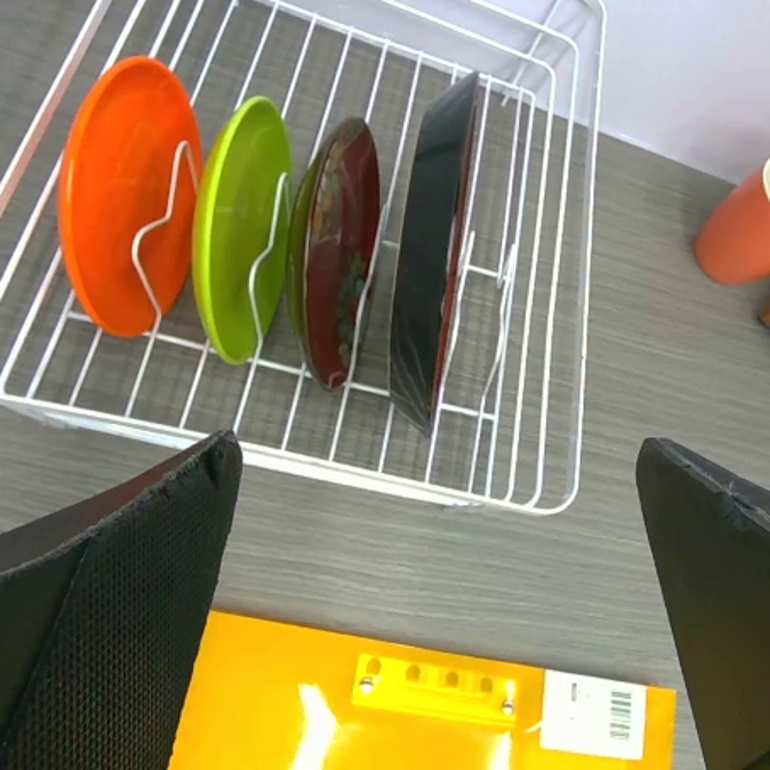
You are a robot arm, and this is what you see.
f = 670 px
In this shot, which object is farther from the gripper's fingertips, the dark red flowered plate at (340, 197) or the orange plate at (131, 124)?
The orange plate.
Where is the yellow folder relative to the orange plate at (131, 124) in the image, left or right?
Right.
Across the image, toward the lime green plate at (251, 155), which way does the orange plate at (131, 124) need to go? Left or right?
Right.
